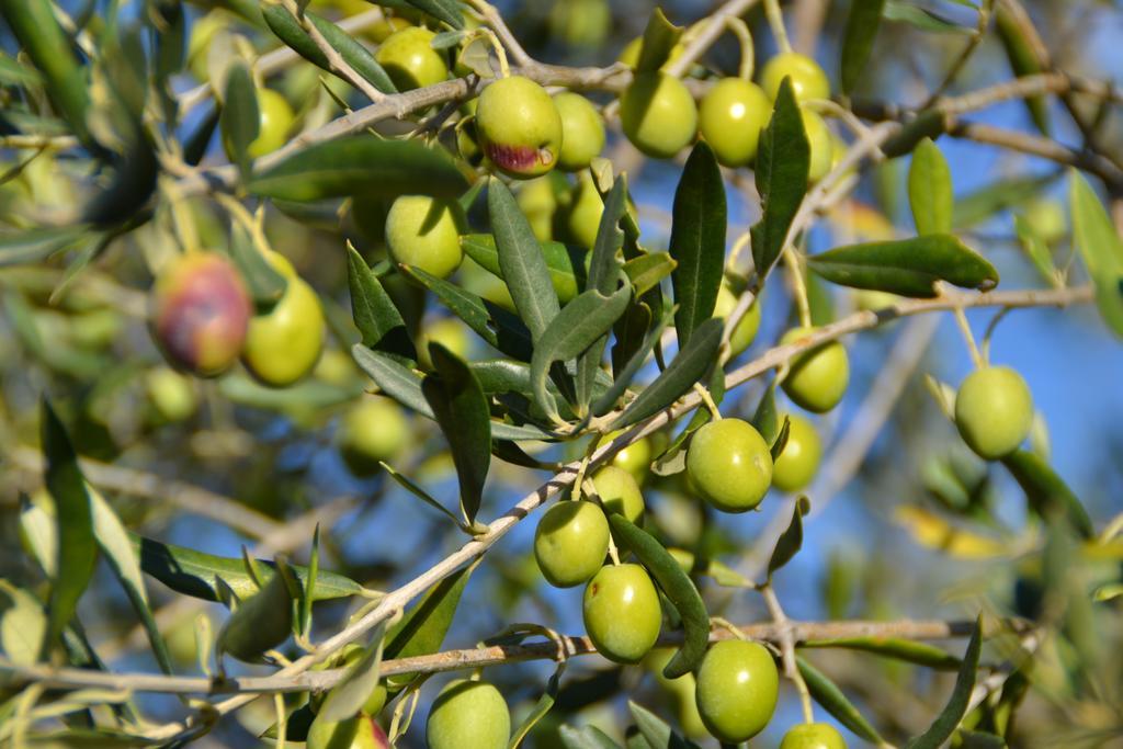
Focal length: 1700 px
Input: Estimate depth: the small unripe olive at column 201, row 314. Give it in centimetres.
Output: That's 30.4cm.
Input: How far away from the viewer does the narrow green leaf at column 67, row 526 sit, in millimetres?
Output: Close to 312mm.
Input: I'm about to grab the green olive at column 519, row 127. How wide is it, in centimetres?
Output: It measures about 1.7cm.
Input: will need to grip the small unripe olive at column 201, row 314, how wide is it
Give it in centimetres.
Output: That'd be about 1.8cm.
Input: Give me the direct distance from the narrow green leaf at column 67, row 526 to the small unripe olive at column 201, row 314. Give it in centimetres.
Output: It comes to 4.7cm.
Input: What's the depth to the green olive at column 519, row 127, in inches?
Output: That's 14.1in.
